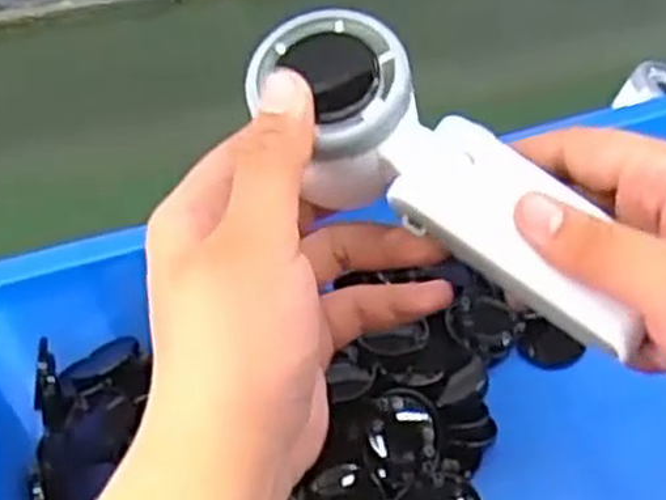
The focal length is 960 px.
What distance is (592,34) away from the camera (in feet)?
3.238

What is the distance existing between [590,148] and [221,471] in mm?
170

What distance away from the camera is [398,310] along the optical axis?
1.213 feet

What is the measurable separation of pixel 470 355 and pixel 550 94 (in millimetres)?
570

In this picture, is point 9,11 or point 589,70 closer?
point 9,11

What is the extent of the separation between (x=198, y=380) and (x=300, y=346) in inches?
1.33

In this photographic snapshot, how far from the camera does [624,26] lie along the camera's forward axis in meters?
0.987

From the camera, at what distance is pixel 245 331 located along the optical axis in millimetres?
307

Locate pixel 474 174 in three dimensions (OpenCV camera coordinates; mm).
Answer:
(51, -27, 343)

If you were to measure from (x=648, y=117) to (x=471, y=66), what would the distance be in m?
0.347

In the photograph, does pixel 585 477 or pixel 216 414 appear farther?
pixel 585 477

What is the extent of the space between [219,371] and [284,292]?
0.105 ft

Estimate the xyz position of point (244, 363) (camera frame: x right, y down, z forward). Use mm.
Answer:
(-28, 36, 304)

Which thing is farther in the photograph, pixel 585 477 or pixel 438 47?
pixel 438 47

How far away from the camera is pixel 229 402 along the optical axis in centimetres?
30.1

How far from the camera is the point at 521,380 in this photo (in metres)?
0.518

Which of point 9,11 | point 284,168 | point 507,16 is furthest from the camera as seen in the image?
point 507,16

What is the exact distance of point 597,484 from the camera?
47.3 centimetres

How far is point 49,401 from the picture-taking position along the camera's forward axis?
0.518 meters

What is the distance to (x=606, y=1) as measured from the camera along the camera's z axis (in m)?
0.978

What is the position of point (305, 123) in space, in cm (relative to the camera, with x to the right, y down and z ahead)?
(-0.9, -4.2, 32.6)

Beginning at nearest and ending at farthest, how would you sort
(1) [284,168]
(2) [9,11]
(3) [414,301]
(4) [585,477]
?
(1) [284,168] → (3) [414,301] → (4) [585,477] → (2) [9,11]

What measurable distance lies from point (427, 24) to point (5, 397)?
0.594 m
